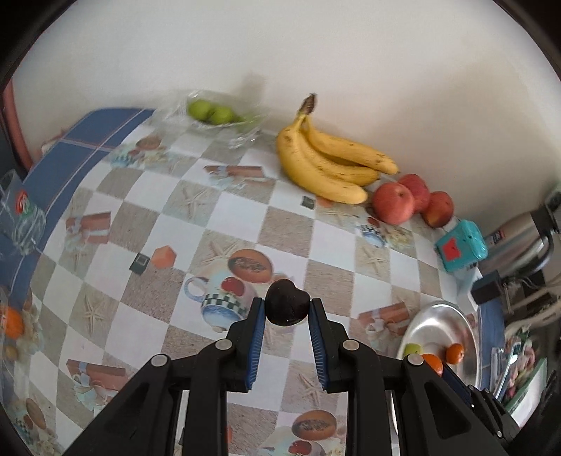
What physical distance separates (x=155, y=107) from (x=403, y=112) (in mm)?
522

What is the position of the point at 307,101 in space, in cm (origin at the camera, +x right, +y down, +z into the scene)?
(3.5, -22.2, 27.2)

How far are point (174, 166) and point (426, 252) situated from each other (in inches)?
18.09

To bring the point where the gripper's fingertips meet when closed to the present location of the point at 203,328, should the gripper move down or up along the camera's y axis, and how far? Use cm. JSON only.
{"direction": "down", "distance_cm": 4.9}

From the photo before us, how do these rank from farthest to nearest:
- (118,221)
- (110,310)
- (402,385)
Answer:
(118,221), (110,310), (402,385)

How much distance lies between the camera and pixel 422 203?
343 mm

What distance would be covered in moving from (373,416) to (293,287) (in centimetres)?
8.5

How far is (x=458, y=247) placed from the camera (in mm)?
306

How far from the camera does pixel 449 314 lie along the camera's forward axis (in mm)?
261

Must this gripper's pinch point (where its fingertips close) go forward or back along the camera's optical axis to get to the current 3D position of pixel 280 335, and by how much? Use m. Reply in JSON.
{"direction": "forward", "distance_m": 0.087}

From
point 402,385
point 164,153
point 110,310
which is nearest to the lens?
point 402,385

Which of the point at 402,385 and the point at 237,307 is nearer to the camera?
the point at 402,385

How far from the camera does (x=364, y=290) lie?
0.877 feet

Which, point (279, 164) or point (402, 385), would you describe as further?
point (279, 164)

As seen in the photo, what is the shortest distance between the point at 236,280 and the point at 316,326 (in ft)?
0.498

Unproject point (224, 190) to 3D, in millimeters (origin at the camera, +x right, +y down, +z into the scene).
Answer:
(-83, -78, 284)

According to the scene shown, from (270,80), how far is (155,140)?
23.4 cm

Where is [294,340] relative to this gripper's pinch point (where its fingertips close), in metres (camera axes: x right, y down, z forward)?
(0.011, 0.067, 0.088)

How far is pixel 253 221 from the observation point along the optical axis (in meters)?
0.273

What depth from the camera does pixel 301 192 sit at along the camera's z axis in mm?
321

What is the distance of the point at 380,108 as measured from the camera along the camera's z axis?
1.010ft

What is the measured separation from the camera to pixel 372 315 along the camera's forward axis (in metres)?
0.254

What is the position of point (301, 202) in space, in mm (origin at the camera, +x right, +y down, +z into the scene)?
(25, -64, 307)

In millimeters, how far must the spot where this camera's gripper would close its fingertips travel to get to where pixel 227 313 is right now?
109

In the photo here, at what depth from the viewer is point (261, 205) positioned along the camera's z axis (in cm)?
28.8

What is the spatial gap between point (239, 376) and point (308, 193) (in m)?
0.291

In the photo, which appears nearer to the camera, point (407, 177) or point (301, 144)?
point (301, 144)
